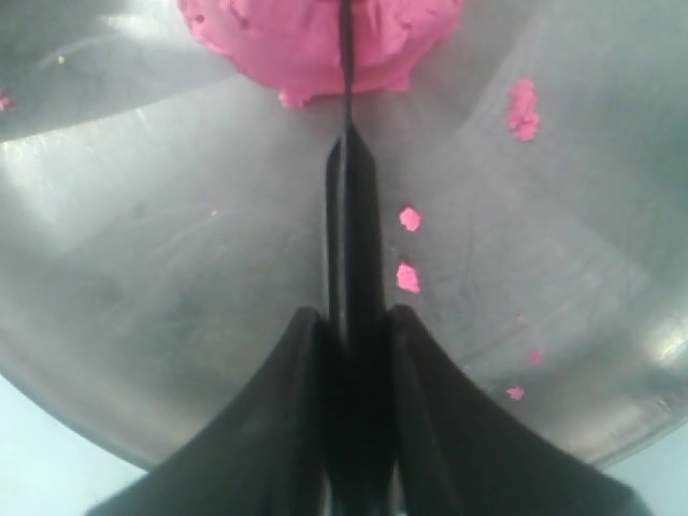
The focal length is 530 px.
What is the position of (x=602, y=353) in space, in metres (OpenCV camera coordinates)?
(0.067, 0.031, 0.137)

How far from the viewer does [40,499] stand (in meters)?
0.152

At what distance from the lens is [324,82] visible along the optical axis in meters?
0.116

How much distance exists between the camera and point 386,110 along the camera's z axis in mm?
129

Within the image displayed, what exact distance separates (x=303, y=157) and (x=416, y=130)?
2.9cm

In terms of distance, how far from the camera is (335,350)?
0.106 m

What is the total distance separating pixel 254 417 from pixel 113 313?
71 mm

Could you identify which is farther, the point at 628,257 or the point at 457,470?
the point at 628,257

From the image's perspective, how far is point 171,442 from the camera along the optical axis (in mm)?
136

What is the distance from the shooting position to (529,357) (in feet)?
0.454

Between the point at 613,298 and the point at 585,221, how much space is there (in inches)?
0.83

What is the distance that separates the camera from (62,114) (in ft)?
0.426

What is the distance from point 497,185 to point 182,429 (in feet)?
0.332

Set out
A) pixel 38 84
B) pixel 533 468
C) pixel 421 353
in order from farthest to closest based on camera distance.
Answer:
pixel 38 84, pixel 421 353, pixel 533 468

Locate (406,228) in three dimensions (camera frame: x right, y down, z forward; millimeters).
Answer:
(16, -1, 134)

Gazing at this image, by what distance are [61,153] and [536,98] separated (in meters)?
0.117

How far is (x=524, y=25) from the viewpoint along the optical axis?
0.416ft

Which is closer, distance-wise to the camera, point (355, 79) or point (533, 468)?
point (533, 468)

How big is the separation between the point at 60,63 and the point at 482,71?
101 millimetres

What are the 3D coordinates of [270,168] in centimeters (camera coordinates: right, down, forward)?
(-1.8, -1.6, 13.1)

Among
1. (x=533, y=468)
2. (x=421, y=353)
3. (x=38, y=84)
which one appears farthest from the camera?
(x=38, y=84)

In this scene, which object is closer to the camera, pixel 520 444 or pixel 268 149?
pixel 520 444

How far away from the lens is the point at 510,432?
0.070m
